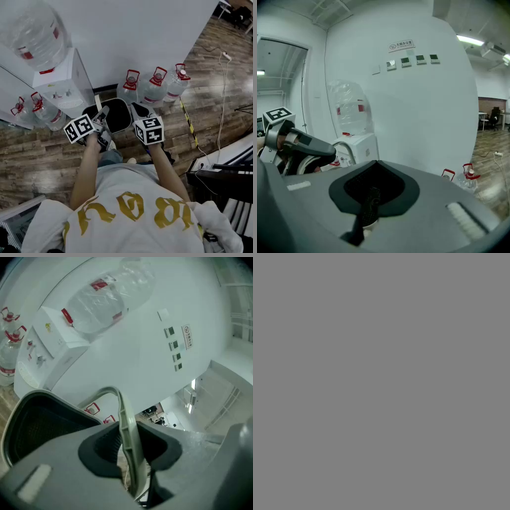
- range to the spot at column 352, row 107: 496 mm
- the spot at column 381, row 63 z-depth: 546 mm
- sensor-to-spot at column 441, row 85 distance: 446 mm
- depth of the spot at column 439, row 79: 441 mm
